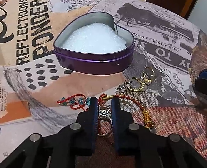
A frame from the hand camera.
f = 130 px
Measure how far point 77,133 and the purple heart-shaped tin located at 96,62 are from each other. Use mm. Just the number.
90
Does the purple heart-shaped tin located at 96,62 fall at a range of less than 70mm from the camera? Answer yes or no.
no
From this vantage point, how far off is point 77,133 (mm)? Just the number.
78
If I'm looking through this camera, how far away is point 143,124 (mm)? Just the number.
132
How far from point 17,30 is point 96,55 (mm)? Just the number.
182
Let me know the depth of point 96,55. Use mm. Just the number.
141
